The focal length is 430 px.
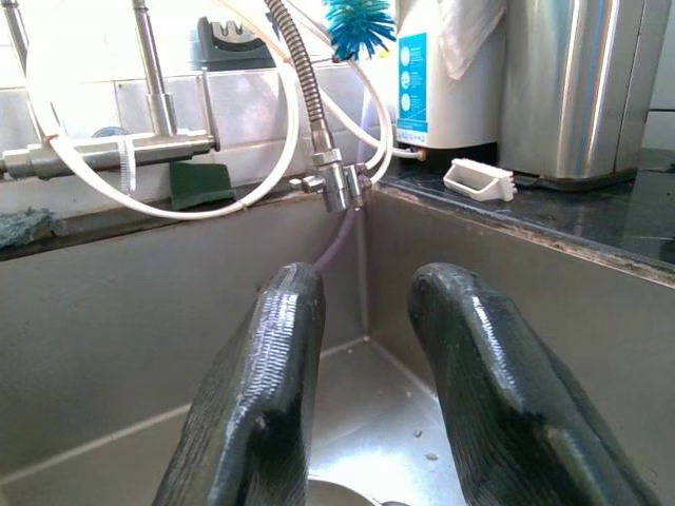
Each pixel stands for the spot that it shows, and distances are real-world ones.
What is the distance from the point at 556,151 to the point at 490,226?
107 mm

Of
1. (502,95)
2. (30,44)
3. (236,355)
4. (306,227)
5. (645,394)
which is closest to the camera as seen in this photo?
(236,355)

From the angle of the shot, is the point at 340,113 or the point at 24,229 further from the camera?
the point at 340,113

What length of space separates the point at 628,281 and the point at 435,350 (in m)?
0.22

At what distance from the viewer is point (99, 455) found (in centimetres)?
41.2

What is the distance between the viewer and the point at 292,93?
0.45 m

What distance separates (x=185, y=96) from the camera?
1.344 ft

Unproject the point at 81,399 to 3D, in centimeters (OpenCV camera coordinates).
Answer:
(-25.2, 14.3, 40.3)

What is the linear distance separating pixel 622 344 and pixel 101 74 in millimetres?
477

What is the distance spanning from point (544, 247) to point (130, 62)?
1.314 feet

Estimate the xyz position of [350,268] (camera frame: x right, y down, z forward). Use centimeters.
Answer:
(1.0, 2.0, 51.4)

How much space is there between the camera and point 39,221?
35.2cm

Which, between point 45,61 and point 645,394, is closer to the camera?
point 645,394

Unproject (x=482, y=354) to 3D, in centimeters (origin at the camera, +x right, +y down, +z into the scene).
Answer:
(2.2, 1.6, 6.5)

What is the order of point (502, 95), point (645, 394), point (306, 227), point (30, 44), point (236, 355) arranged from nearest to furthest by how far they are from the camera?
point (236, 355) → point (645, 394) → point (30, 44) → point (502, 95) → point (306, 227)

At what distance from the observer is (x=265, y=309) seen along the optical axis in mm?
72

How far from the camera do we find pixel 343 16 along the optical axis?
33.7 centimetres

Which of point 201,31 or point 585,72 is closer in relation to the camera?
point 585,72

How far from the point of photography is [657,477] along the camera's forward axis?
263mm

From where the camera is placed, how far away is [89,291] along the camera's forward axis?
37.9cm

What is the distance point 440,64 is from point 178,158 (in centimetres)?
27.0

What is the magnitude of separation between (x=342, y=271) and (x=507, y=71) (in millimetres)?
275

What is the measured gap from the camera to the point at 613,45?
0.34m
